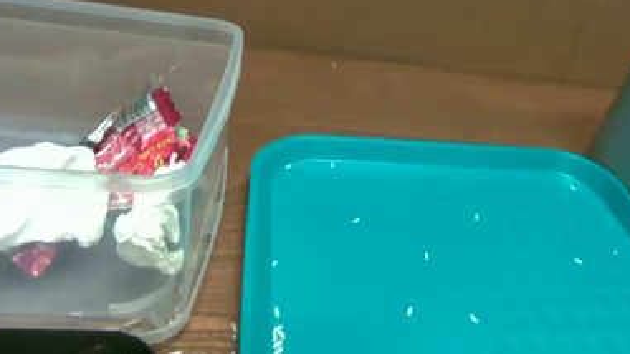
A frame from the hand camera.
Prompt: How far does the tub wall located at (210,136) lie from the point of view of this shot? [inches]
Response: It's roughly 10.1 in from the lens.

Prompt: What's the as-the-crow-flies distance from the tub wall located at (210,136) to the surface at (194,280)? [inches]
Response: Straight line: 3.7 in.

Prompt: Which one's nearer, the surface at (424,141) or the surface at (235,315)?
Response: The surface at (235,315), it seems.

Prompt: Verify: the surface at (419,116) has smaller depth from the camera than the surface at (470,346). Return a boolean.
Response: false

